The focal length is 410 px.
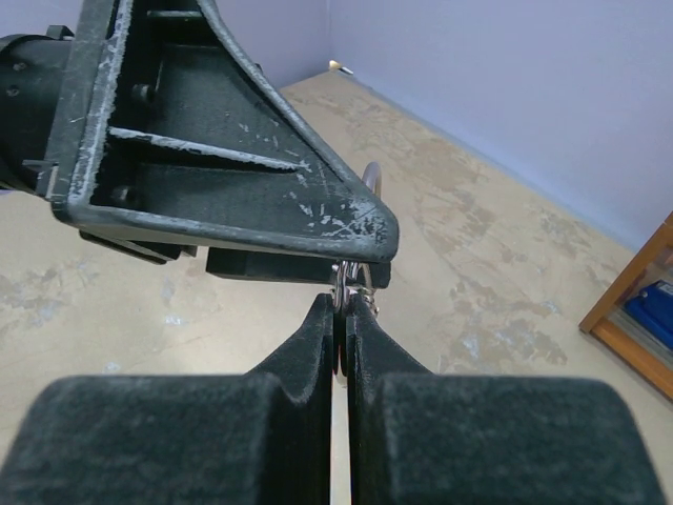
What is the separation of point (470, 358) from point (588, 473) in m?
0.384

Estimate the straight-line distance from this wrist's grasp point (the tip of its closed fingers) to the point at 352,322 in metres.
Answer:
0.038

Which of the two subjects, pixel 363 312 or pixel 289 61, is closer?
pixel 363 312

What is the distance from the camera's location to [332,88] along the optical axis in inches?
28.41

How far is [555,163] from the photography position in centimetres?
53.9

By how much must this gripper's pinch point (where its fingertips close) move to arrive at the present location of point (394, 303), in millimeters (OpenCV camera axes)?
(55, 32, 282)

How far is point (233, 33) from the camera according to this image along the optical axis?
0.656 metres

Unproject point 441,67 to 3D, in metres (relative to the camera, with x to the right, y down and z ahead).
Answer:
(0.146, -0.283, 0.612)

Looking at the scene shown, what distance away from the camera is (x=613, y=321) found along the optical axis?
0.401 metres

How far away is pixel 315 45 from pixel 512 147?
0.423 metres

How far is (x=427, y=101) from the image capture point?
0.666 metres

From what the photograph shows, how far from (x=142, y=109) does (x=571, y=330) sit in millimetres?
424

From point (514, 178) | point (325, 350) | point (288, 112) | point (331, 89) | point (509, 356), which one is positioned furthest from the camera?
point (331, 89)

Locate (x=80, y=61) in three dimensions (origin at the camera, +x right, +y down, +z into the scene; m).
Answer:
(-0.068, -0.051, 0.105)

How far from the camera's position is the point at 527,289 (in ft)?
1.450

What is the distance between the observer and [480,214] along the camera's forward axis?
51.7 centimetres

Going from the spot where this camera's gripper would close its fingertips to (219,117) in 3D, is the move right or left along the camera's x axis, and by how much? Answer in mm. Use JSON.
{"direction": "left", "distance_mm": 35}

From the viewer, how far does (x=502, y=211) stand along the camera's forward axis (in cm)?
52.0

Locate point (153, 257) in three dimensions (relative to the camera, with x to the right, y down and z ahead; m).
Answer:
(-0.071, 0.000, 0.154)

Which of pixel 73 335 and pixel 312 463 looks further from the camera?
pixel 73 335

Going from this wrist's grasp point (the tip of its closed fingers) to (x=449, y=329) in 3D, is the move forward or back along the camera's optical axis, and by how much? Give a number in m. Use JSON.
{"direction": "forward", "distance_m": 0.261}

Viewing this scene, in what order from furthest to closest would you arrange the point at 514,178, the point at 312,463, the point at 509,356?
1. the point at 514,178
2. the point at 509,356
3. the point at 312,463

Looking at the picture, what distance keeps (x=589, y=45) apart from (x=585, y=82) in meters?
0.038

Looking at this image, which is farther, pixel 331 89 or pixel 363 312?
pixel 331 89

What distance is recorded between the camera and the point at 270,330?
0.411m

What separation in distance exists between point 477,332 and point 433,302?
53 millimetres

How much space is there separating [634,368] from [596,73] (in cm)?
31.6
